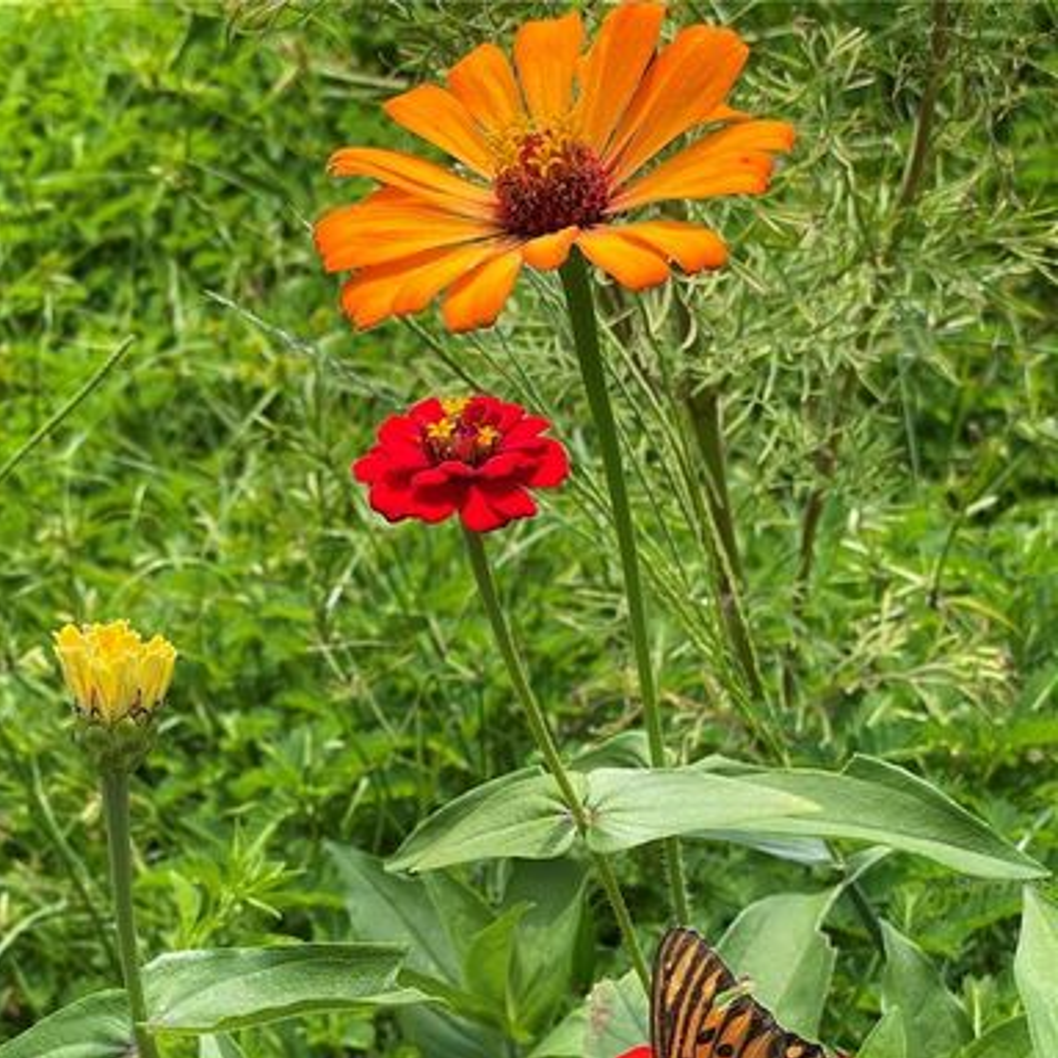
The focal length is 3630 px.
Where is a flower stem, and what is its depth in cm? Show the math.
Pixel: (622, 529)
Edges: (573, 252), (683, 921)
Span in the image = √((683 − 573)² + (921 − 252)²) = 678 px
Actual span ≈ 11.1 cm
Distance from the camera = focal length × actual span ÷ span in the image = 3630 × 11.1 ÷ 678 = 59.4 cm
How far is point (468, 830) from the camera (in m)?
0.656
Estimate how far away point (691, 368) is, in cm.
82.0
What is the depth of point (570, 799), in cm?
65.3
